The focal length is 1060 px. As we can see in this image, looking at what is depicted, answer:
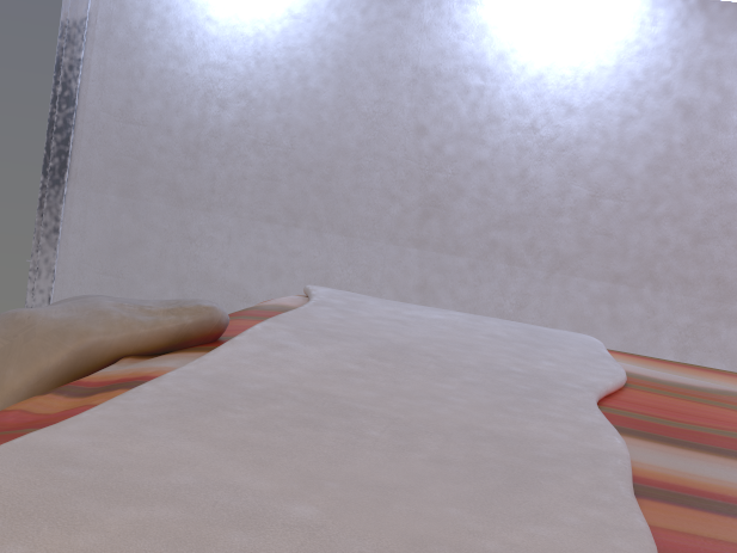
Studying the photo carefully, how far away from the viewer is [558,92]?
3110mm

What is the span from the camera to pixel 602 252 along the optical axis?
3.13 meters

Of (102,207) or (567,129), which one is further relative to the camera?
(102,207)

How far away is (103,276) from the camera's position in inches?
135

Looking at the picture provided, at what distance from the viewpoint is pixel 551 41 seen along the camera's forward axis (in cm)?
310

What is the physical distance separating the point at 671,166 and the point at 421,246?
749 millimetres

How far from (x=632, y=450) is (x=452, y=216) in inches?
81.2

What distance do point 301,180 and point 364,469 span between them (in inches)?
95.9

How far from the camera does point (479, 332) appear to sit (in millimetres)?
1642

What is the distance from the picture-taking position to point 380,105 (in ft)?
10.5

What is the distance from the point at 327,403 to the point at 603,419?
1.09 feet

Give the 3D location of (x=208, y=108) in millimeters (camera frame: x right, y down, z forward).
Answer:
(-504, -531, 3303)

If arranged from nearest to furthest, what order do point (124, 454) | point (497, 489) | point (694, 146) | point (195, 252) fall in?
point (124, 454)
point (497, 489)
point (694, 146)
point (195, 252)

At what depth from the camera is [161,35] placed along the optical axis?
3.31m

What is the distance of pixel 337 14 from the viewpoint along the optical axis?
3.20m

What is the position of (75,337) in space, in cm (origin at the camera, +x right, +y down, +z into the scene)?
(-37, 8, 131)

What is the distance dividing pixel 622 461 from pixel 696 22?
2262 millimetres

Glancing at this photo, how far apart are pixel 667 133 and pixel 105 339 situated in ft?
7.10

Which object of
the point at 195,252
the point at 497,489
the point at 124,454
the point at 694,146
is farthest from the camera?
the point at 195,252

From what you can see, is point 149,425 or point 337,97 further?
point 337,97

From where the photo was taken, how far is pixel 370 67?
3.20 meters

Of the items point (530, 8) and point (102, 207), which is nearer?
point (530, 8)

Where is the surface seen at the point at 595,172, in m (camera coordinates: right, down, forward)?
(0.65, -0.30, 3.11)
